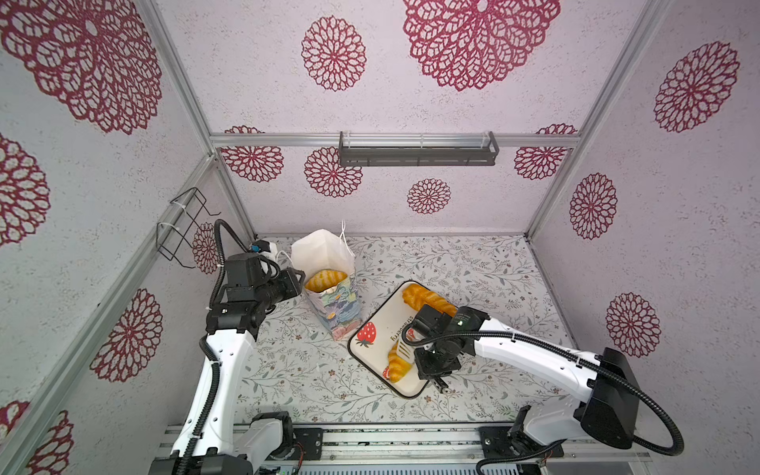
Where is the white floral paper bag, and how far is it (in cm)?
(329, 271), 94.5 cm
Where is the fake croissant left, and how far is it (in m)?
(322, 278), 0.934 m
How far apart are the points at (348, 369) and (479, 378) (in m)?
0.39
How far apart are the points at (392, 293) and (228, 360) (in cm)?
66.0
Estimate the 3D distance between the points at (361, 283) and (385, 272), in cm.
10.6
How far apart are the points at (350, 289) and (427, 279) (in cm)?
38.5
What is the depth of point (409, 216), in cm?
122.4
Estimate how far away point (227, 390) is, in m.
0.43
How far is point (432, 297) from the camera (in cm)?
101.1
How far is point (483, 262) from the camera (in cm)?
115.0
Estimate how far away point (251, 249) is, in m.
0.64
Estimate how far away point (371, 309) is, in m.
1.02
